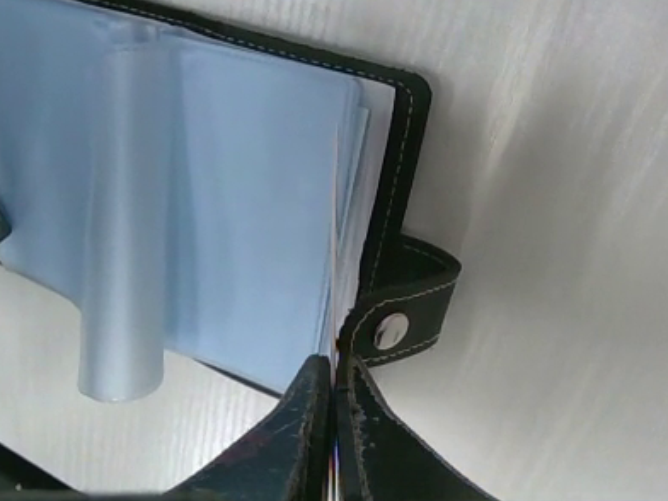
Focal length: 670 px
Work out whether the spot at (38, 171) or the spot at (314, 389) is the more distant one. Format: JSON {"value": "spot at (38, 171)"}
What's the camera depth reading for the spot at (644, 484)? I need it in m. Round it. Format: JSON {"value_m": 0.17}
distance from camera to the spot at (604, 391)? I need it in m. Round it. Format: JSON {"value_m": 0.17}
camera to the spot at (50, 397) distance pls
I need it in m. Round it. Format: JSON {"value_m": 0.27}
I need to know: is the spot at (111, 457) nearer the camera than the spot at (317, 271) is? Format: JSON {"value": false}
